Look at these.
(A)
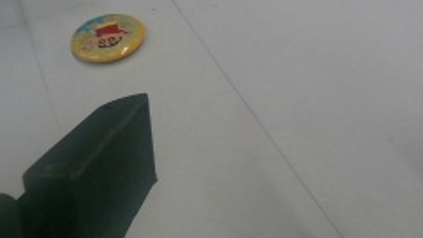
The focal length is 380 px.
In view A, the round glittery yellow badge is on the left.
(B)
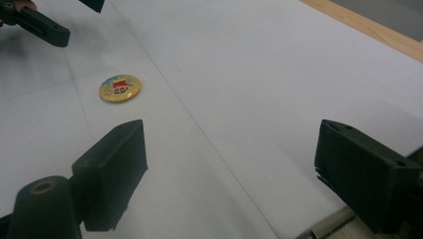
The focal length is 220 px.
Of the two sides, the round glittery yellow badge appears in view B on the left.
